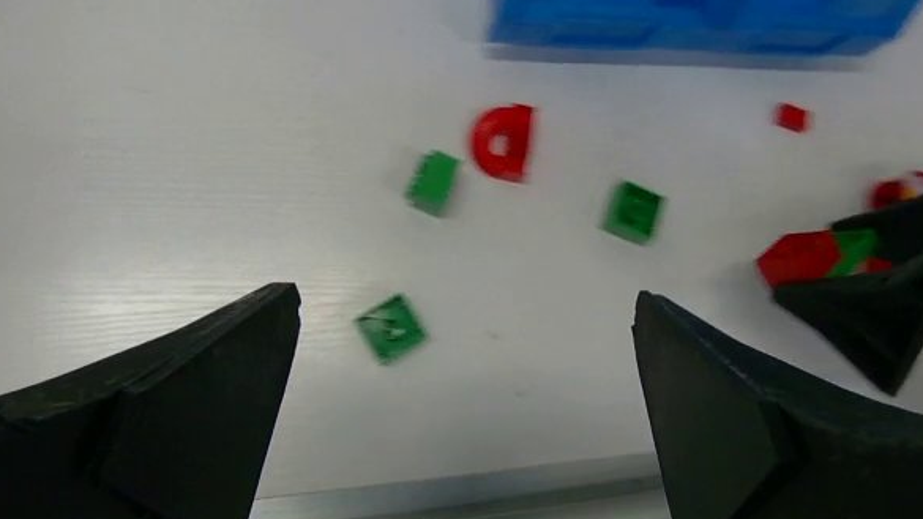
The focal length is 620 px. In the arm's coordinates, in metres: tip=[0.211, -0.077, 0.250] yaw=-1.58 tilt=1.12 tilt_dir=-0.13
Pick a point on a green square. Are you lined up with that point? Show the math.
Green square: at (390, 328)
Spot straight below the gripper: (384, 345)
Error right in the image ≈ 0.003 m
Error up in the image ≈ 0.009 m
Image right, in the arm's axes = (cos(yaw), sin(yaw)) = (cos(-1.58), sin(-1.58)) = (-0.009, -1.000)
Image up, in the arm's axes = (-sin(yaw), cos(yaw)) = (1.000, -0.009)
Move = error right × image right + error up × image up = 0.003 × (-0.009, -1.000) + 0.009 × (1.000, -0.009) = (0.009, -0.003) m
Goal = tip + move = (0.211, -0.077) + (0.009, -0.003) = (0.220, -0.080) m
Distance to move = √(0.009² + (-0.003)²) = 0.009 m
Lined up (within 0.02 m)? 0.009 < 0.02, so yes
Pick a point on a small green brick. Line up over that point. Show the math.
Small green brick: at (429, 191)
Spot straight below the gripper: (384, 345)
Error right in the image ≈ 0.021 m
Error up in the image ≈ 0.090 m
Image right, in the arm's axes = (cos(yaw), sin(yaw)) = (cos(-1.58), sin(-1.58)) = (-0.009, -1.000)
Image up, in the arm's axes = (-sin(yaw), cos(yaw)) = (1.000, -0.009)
Move = error right × image right + error up × image up = 0.021 × (-0.009, -1.000) + 0.090 × (1.000, -0.009) = (0.090, -0.022) m
Goal = tip + move = (0.211, -0.077) + (0.090, -0.022) = (0.301, -0.099) m
Distance to move = √(0.090² + (-0.022)²) = 0.093 m
Already lined up (within 0.02 m)? 0.093 ≥ 0.02, so no
